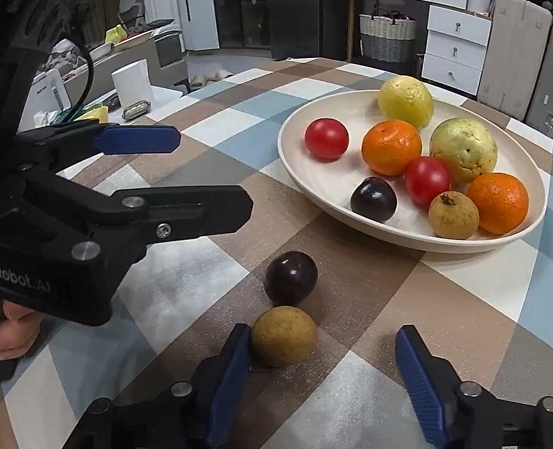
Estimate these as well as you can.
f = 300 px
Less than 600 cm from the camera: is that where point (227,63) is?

yep

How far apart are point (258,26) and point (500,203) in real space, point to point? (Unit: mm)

2697 mm

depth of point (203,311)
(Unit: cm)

14.1 cm

